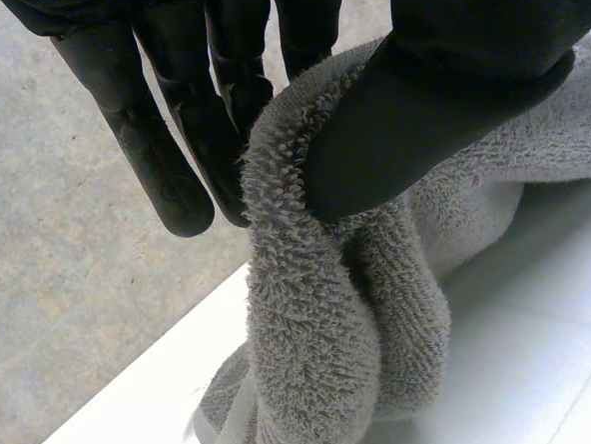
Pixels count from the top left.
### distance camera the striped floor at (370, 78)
not in this picture

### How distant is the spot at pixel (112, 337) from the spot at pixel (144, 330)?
about 47 mm

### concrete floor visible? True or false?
true

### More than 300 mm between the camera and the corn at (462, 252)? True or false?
not found

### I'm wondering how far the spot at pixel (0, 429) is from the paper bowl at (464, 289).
not found

